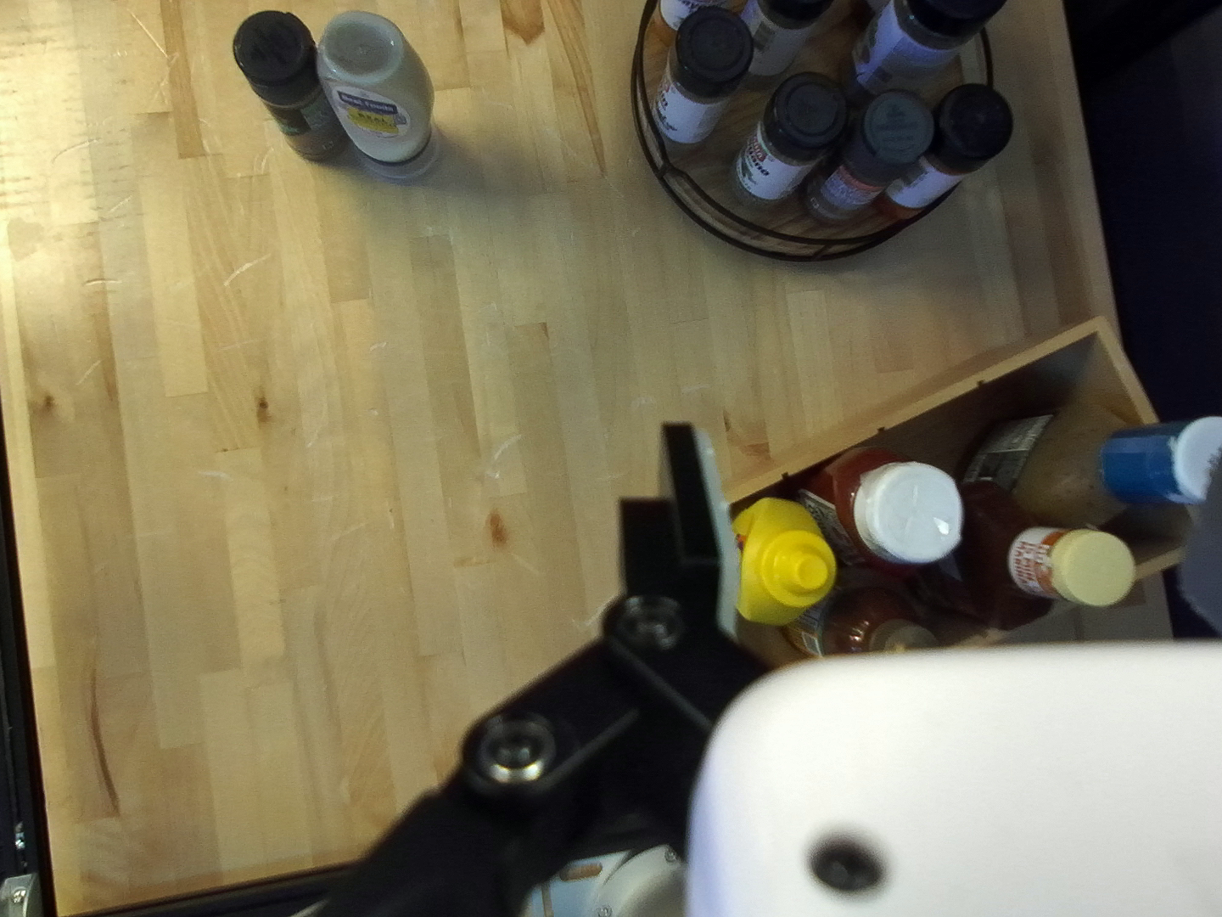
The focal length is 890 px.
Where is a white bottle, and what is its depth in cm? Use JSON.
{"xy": [372, 71], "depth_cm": 47.0}
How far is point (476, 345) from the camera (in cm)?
60.1
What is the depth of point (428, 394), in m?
0.596
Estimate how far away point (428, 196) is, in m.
0.605
